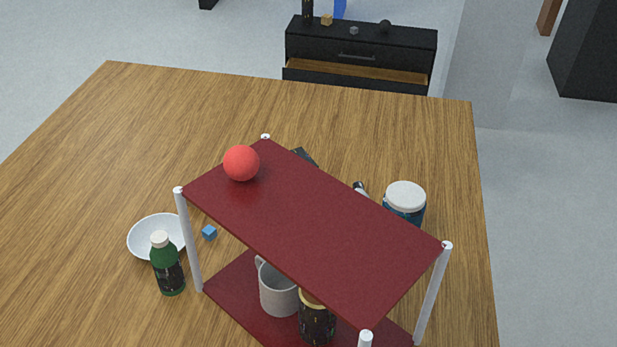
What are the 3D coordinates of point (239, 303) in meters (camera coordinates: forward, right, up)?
(0.898, -0.128, -0.239)

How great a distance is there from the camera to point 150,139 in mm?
1270

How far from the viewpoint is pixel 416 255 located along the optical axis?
26.27 inches

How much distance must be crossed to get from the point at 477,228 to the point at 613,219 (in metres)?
1.473

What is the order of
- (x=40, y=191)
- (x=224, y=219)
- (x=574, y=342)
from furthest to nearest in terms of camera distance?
(x=574, y=342), (x=40, y=191), (x=224, y=219)

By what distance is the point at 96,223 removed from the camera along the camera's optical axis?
104.8 centimetres

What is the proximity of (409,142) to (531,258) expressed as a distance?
104.4cm

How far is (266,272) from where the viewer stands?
0.894 metres

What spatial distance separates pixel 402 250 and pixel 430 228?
406mm

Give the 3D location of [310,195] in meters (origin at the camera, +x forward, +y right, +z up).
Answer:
(0.750, 0.003, -0.034)

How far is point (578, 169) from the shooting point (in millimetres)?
2402

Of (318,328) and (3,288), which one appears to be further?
(3,288)

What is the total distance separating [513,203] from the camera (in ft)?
7.273

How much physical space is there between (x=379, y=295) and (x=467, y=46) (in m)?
2.027

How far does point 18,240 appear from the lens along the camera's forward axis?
100.9cm

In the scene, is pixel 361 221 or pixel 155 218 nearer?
pixel 361 221

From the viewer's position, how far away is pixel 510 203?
7.272ft
